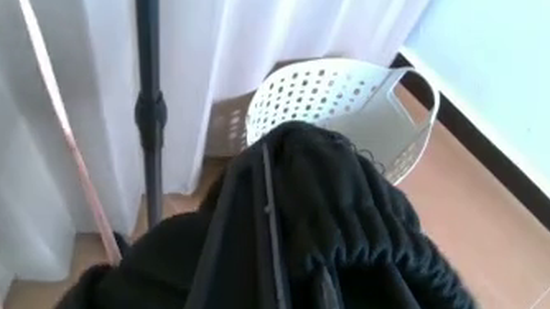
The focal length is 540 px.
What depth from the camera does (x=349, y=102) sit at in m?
1.438

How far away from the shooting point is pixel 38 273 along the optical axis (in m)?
1.165

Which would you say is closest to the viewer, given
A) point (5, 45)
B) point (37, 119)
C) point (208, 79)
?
point (5, 45)

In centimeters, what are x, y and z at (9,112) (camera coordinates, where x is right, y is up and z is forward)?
(-39.7, 6.3, 78.5)

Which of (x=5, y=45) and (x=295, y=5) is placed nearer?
(x=5, y=45)

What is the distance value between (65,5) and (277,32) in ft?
1.731

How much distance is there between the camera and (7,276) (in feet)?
3.755

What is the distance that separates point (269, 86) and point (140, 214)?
459mm

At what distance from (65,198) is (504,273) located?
1164 mm

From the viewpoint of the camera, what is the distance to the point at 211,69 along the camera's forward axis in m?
0.982

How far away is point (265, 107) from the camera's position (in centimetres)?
136.4

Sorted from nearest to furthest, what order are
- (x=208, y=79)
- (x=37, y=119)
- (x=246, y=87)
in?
(x=37, y=119)
(x=208, y=79)
(x=246, y=87)

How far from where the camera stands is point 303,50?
1301mm

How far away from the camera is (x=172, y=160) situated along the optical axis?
125.4cm

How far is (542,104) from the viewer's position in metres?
1.437

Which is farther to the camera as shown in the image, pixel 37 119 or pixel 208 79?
pixel 208 79

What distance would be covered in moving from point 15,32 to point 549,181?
4.601ft

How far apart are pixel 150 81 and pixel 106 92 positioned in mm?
303

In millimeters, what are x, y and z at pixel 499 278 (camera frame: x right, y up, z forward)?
(608, -340, 1490)

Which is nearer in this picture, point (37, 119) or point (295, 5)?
point (37, 119)

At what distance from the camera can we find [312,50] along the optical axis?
1.314m

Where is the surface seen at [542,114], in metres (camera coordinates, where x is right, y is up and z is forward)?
(0.691, 0.103, 1.454)

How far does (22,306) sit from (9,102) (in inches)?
25.17
